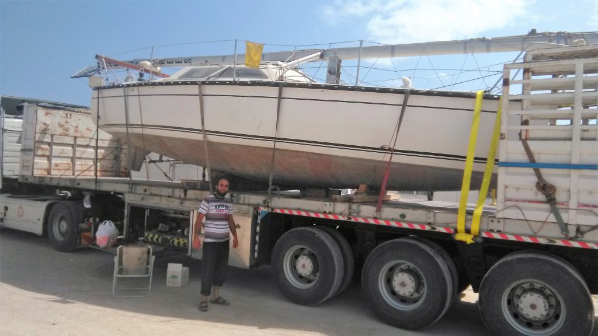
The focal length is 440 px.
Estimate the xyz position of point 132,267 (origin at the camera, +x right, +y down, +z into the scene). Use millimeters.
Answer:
(-2127, 1275, 5676)

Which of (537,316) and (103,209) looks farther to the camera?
(103,209)

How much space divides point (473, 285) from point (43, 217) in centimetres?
704

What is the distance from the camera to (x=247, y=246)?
5398mm

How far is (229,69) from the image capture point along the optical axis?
6.30 metres

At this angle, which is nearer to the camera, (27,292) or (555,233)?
(555,233)

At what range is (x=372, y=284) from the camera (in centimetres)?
462

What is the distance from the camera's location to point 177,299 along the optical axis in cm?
505

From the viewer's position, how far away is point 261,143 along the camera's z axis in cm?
566

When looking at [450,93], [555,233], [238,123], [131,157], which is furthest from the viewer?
[131,157]

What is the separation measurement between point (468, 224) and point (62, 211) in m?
6.45

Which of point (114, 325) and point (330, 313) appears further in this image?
point (330, 313)

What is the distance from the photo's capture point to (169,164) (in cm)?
1018

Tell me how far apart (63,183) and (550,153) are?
24.2 ft

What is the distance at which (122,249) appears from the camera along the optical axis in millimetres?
5523

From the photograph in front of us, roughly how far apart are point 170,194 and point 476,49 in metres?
5.14

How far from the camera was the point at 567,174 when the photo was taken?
3834mm

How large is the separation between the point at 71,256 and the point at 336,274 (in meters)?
4.64

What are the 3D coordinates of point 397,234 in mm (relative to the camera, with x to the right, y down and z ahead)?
(1068, 720, 4812)

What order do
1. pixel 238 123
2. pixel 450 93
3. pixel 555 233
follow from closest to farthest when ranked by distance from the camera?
pixel 555 233 → pixel 450 93 → pixel 238 123

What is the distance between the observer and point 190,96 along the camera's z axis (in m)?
6.00

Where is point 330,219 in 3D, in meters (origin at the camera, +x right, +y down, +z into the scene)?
(0.37, 0.60, 5.18)

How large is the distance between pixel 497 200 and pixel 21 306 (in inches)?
189
